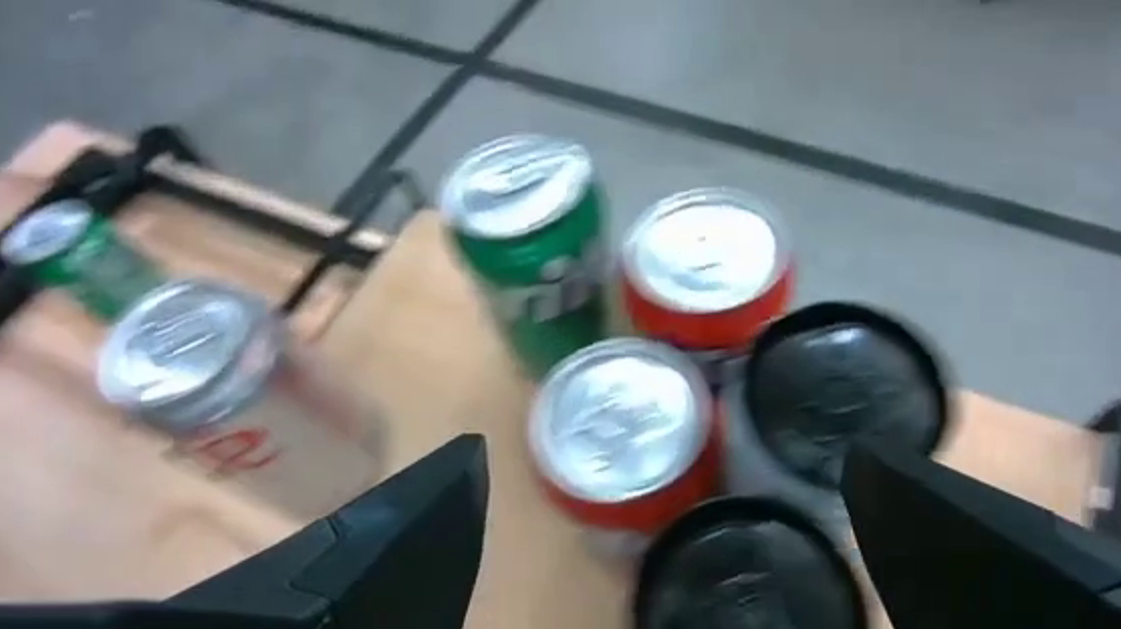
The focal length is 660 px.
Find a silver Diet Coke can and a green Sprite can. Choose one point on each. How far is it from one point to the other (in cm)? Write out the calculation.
Silver Diet Coke can: pixel (206, 371), depth ≈ 22.9 cm
Green Sprite can: pixel (519, 188), depth ≈ 25.3 cm
Difference in the image plane ≈ 12.8 cm
Depth difference = 25.3 - 22.9 = 2.4 cm
Straight-line distance = √(difference in the image plane² + depth difference²) = √(12.8² + 2.4²) = 13.0 cm
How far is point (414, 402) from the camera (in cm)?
35.5
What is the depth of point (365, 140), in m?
1.927
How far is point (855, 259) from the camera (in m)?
1.550
